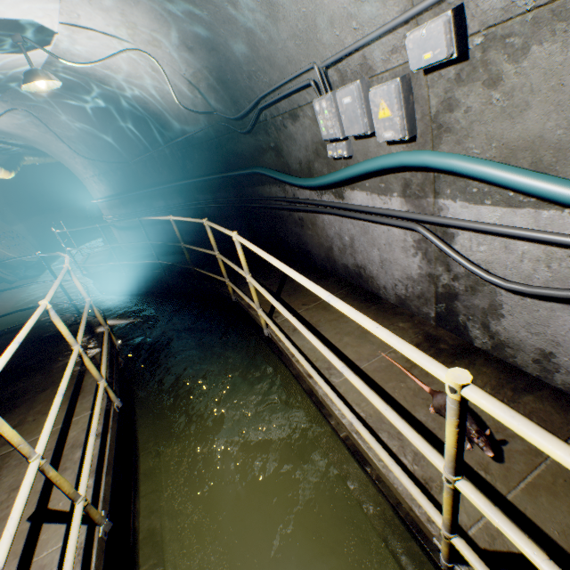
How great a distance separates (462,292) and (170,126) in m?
5.77

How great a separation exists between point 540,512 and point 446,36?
2.58 m

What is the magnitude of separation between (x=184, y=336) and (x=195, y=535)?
3.53 m

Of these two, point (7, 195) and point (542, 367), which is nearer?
point (542, 367)

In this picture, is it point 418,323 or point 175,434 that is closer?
point 418,323

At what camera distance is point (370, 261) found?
343cm

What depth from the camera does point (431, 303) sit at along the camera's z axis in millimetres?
2812

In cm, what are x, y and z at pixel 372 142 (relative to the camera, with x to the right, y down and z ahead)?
(80, -131, 260)

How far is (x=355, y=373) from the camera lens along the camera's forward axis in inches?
102

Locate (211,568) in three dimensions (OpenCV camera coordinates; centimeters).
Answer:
(-62, 238, 239)

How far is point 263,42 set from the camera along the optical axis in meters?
2.88

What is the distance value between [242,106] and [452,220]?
3.38 meters

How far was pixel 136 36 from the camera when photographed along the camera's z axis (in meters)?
3.69

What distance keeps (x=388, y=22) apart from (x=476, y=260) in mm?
1744

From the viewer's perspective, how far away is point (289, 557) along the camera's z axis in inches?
92.0

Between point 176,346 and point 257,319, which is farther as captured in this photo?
point 176,346

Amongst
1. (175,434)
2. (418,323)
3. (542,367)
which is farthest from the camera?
(175,434)

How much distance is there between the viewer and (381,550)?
2.25 m

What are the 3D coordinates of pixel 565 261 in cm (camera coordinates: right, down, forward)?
(166, -14, 169)

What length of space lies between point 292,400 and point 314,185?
2683 mm

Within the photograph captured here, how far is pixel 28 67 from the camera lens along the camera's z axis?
421 cm

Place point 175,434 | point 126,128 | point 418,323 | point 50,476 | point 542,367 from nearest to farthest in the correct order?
1. point 50,476
2. point 542,367
3. point 418,323
4. point 175,434
5. point 126,128

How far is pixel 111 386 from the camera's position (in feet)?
10.6
